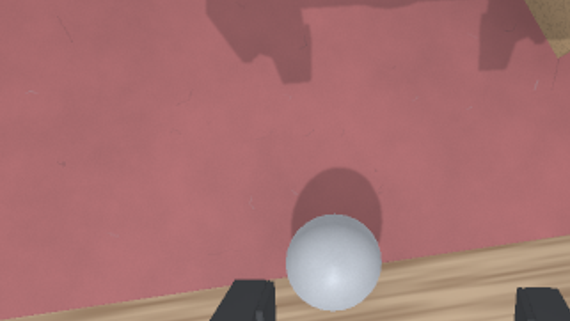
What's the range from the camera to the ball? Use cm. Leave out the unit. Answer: 26.2
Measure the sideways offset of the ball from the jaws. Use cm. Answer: 2.6 to the left
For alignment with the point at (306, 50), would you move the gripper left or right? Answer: left
